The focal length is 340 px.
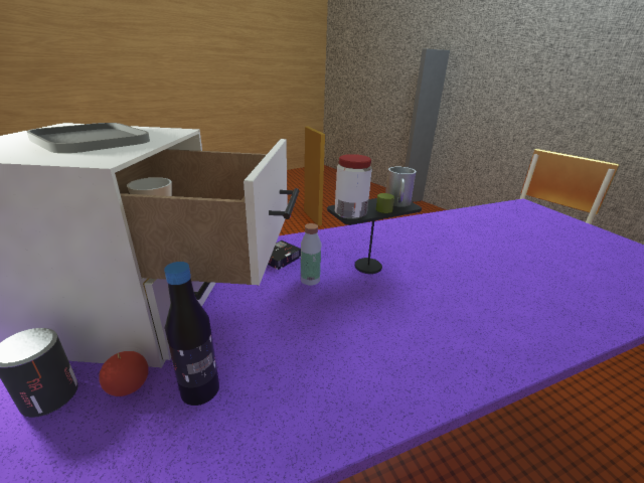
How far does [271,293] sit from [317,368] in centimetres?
24.1

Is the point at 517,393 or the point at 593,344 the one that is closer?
the point at 517,393

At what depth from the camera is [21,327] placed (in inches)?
21.97

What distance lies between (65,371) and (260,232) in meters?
0.359

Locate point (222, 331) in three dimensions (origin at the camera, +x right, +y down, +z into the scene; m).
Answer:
(-0.195, 0.177, 0.665)

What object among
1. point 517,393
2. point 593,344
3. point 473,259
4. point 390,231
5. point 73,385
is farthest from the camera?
point 390,231

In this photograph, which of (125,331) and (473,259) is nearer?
(125,331)

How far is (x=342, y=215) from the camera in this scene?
749mm

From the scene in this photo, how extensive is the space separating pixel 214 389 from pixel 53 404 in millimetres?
227

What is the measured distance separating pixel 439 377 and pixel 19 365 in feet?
2.037

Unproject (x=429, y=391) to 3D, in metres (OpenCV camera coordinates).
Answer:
(0.176, 0.247, 0.557)

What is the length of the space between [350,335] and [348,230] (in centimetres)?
47.6

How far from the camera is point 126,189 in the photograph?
0.628 m

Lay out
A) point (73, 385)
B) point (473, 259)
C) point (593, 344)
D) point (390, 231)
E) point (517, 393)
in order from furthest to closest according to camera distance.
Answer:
1. point (390, 231)
2. point (473, 259)
3. point (593, 344)
4. point (517, 393)
5. point (73, 385)

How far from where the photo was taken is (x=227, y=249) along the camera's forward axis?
0.479 metres

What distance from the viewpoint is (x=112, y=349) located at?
0.569 metres

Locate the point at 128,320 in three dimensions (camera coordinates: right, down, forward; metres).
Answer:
(-0.307, 0.125, 0.537)

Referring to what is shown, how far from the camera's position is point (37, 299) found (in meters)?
0.528

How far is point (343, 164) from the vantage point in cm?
70.4

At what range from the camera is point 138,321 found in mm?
536

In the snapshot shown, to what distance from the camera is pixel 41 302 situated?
53.0 cm

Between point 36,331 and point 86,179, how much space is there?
25.1cm
